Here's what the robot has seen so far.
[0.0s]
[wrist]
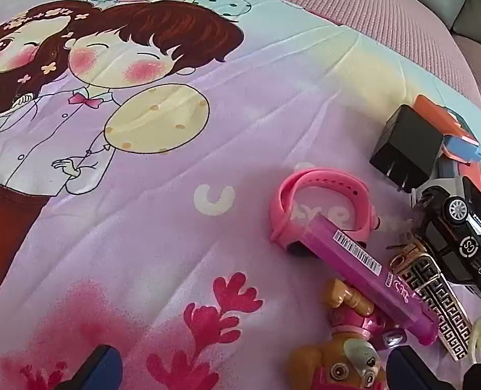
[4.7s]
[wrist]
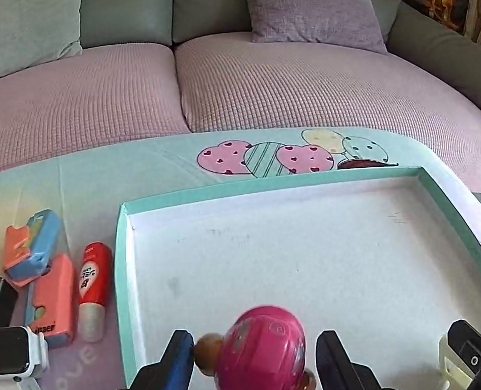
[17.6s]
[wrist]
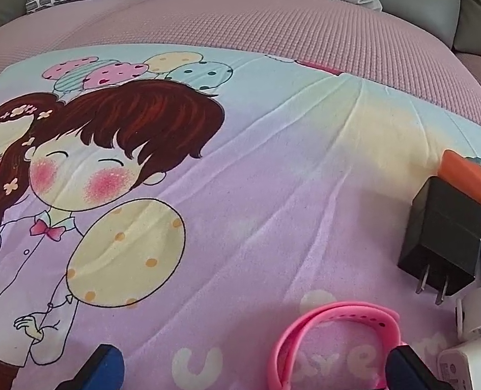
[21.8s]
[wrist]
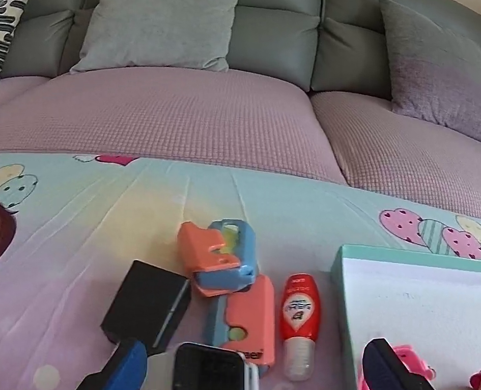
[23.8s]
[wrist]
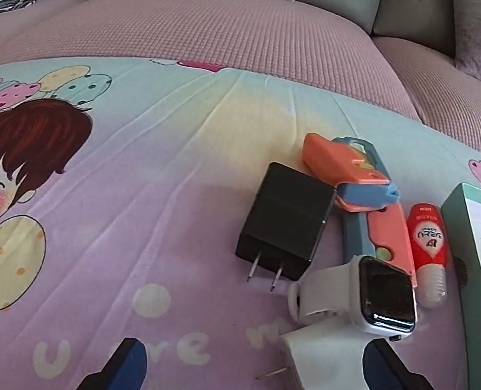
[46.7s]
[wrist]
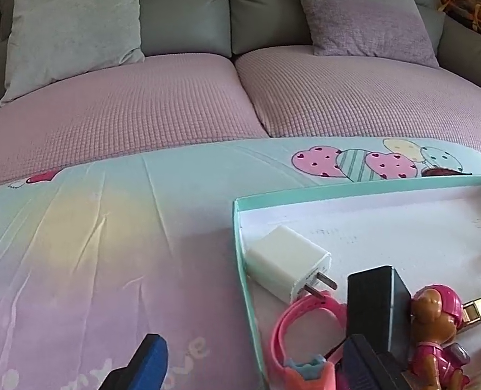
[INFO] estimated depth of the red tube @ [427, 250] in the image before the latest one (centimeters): 17
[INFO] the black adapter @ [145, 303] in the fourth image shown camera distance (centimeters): 17
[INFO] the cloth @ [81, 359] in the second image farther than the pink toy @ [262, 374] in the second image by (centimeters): 8
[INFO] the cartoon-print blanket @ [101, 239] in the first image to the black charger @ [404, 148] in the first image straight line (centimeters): 19
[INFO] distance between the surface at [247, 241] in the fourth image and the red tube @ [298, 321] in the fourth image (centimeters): 7
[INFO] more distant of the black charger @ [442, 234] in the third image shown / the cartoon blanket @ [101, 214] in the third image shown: cartoon blanket
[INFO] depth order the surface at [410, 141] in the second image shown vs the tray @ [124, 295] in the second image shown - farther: surface at [410, 141] in the second image shown
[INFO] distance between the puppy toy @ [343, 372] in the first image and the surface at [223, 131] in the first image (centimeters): 15
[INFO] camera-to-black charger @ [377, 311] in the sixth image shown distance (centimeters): 14
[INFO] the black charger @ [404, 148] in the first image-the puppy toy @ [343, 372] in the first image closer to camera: puppy toy
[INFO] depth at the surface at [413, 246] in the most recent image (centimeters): 23
